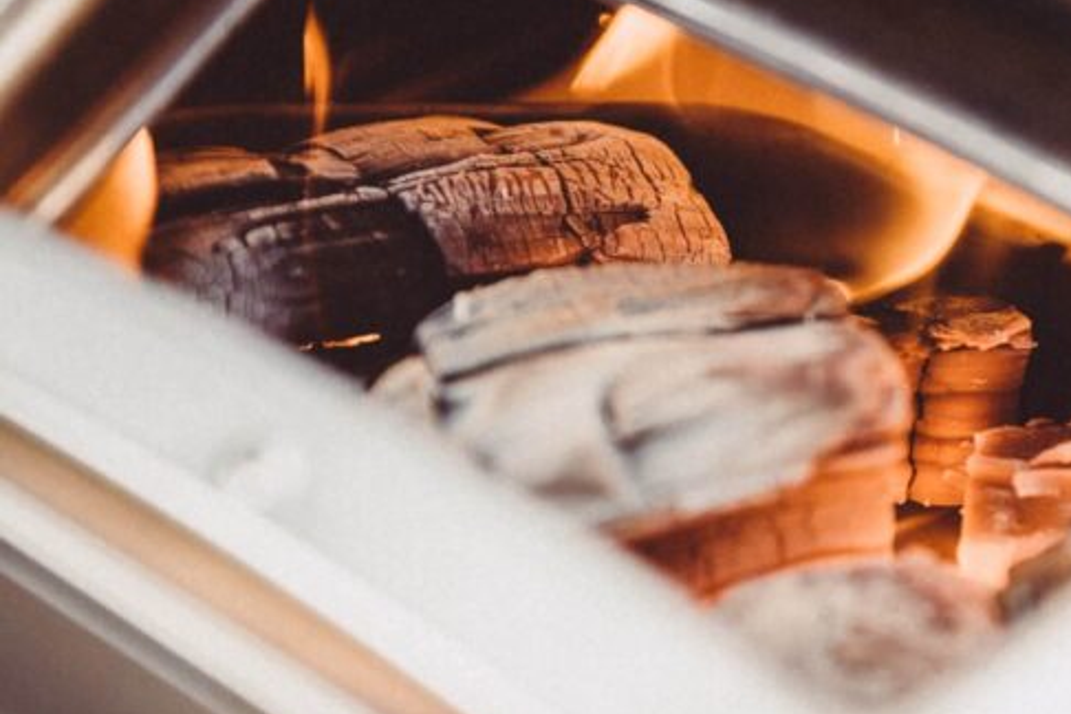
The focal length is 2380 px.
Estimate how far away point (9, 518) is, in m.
0.357
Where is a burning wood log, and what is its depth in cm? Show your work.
Pixel: (415, 219)
Endpoints: (150, 245), (701, 197)
Apparent size = √((701 − 150)² + (245 − 197)²) = 553 px
True size ≈ 10.5 cm
Distance = focal length × true size ÷ apparent size = 2380 × 10.5 ÷ 553 = 45.2 cm
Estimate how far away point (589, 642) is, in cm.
32.7
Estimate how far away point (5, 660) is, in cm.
35.5
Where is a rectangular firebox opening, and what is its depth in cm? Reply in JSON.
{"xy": [686, 298], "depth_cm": 41.9}
